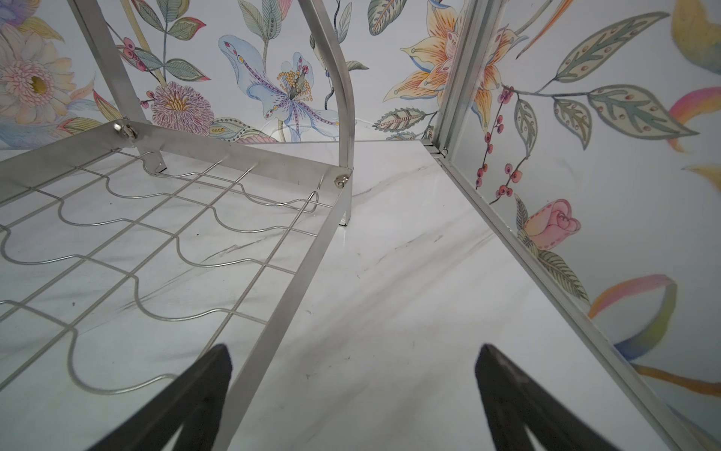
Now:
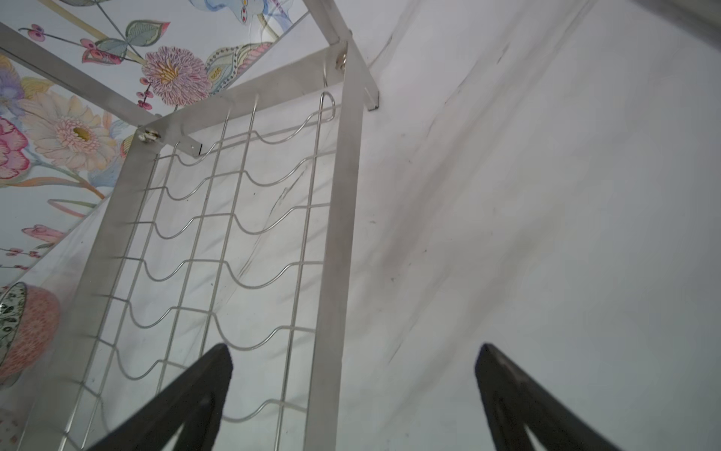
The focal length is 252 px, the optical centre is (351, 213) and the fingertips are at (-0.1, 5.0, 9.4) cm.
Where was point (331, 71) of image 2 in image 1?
[327, 182]
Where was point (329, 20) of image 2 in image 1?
[348, 153]
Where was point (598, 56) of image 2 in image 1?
[489, 269]
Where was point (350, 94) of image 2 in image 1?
[340, 205]
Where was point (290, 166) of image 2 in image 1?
[261, 225]
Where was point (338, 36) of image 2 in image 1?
[347, 164]
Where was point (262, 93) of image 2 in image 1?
[262, 163]
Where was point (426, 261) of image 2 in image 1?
[346, 369]
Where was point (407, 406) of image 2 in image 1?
out of view
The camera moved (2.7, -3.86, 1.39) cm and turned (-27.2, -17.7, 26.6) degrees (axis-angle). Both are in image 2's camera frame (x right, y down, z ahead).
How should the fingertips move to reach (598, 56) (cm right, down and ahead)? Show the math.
Same point in image 1: (489, 269)
Lens distortion: small, but non-square pixels can throw off triangulation
Depth by eye ≈ 16.4 cm
Right of the camera ≈ 16.2 cm
Down from the camera ≈ -9.6 cm
From the fingertips = (right, down, depth) - fingertips = (16.2, -9.6, 16.4) - (-0.1, 5.0, 9.4) = (16.3, -14.6, 7.0) cm
Is that point where the fingertips would close? no
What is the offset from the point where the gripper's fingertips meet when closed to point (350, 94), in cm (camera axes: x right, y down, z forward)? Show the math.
Same point in image 1: (340, 205)
Lens distortion: small
Without the rotation = (340, 205) rotated by (27.2, 17.7, -26.6) degrees = (388, 62)
Parallax in x = 388 - 350 = 38 px
Pixels from centre = 388 - 351 = 37 px
Depth = (focal length · move right - pixels from centre · move ahead) / parallax = (252 · 2.7 - 37 · 1.39) / 38 = (680.4 - 51.43) / 38 = 628.97 / 38 = 16.6 cm
Right of the camera ≈ 0.0 cm
Down from the camera ≈ -7.3 cm
From the fingertips = (right, down, depth) - fingertips = (0.0, -7.3, 16.6) - (-0.1, 5.0, 9.4) = (0.1, -12.3, 7.2) cm
Is that point where the fingertips would close? no
